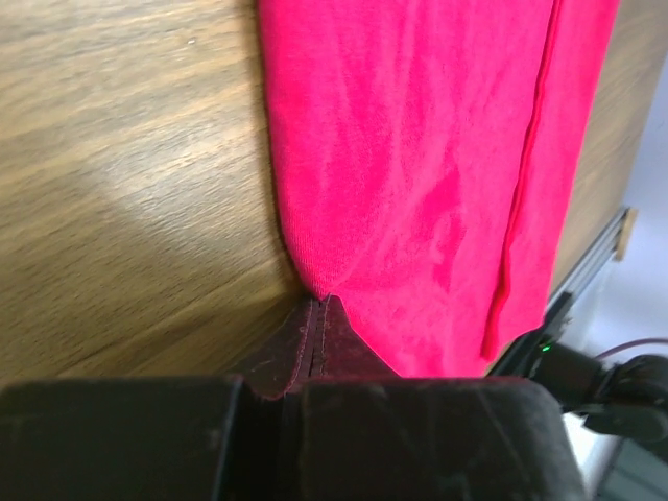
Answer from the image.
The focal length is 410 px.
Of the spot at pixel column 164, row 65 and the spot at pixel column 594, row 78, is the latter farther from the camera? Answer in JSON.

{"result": true}

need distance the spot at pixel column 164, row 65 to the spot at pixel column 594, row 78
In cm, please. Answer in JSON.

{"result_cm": 29.4}

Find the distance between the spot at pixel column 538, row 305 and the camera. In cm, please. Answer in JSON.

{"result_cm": 32.9}

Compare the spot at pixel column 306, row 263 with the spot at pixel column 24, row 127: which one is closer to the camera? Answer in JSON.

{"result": "spot at pixel column 24, row 127"}

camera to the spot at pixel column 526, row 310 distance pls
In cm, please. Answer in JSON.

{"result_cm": 31.6}

